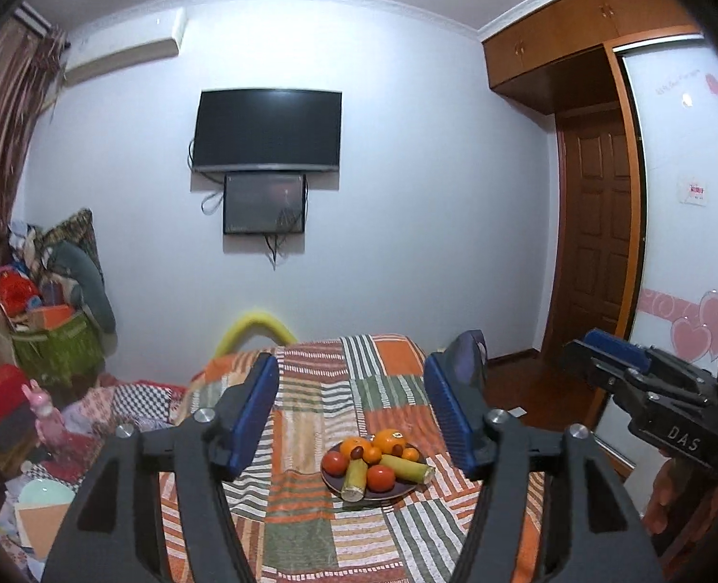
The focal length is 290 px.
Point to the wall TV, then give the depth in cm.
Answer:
[267,131], 119.8 cm

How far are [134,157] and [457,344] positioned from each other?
2.12 meters

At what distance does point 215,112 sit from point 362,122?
0.77m

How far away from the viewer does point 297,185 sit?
1297mm

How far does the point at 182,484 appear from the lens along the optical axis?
5.5 cm

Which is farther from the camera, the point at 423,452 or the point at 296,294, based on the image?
the point at 296,294

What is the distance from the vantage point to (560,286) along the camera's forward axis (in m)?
1.91

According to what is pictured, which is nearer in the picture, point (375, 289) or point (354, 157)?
point (354, 157)

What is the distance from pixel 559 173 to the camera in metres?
1.75

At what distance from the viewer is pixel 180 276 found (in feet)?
4.26

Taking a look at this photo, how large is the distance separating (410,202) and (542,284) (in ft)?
4.51

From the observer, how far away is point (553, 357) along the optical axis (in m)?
1.98

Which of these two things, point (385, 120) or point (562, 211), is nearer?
point (385, 120)

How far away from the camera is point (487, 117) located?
62.18 inches

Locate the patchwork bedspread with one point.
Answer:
(304,538)

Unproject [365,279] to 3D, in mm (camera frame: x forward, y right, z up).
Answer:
(1588, 38, 67)

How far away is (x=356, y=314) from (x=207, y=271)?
835mm

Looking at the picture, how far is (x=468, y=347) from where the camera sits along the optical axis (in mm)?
1627

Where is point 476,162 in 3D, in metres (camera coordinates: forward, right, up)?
(1.626, 0.750, 0.812)
